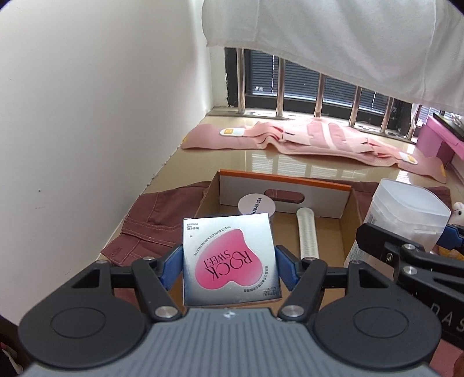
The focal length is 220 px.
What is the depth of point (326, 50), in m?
0.469
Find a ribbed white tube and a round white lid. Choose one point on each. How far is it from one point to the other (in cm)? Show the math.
Ribbed white tube: pixel (308, 233), depth ≈ 31.5 cm
Round white lid: pixel (257, 204), depth ≈ 31.7 cm
Offset in the image plane ≈ 9.2 cm
Depth offset = 31.7 - 31.5 = 0.2 cm
Straight-line distance = √(offset in the image plane² + depth offset²) = √(9.2² + 0.2²) = 9.2 cm
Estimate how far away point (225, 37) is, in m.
0.472
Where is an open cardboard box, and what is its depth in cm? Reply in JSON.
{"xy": [283, 188], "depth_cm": 34.4}
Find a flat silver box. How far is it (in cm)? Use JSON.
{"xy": [230, 262], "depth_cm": 13.4}
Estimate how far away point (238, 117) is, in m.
0.712
